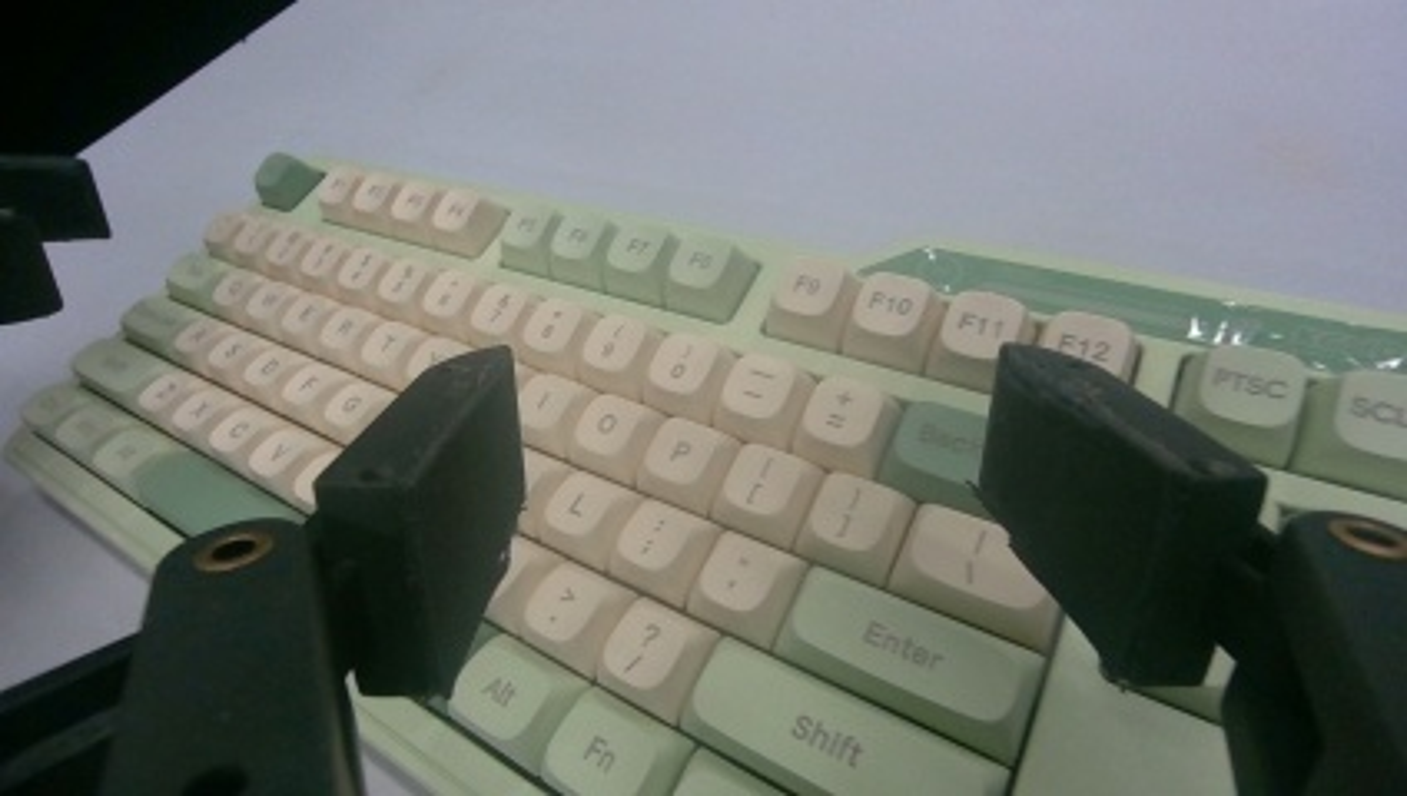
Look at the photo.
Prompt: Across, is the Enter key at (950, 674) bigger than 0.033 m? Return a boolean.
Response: false

